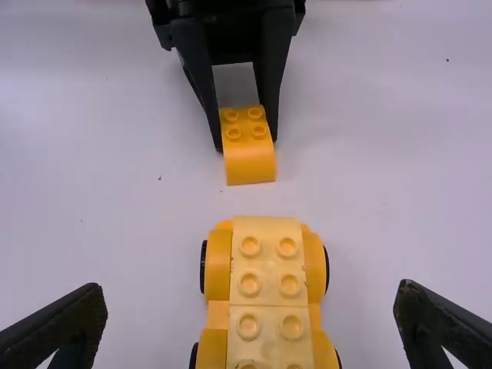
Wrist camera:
To point right at the yellow block @ (x=247, y=137), I need to shift 0.1 centimetres left and 1.7 centimetres up.
To line the gripper up with the yellow car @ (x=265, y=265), it needs to move 0.7 centimetres right.
For the fingertips to be even with the yellow block @ (x=247, y=137), the arm must advance 11.7 centimetres.
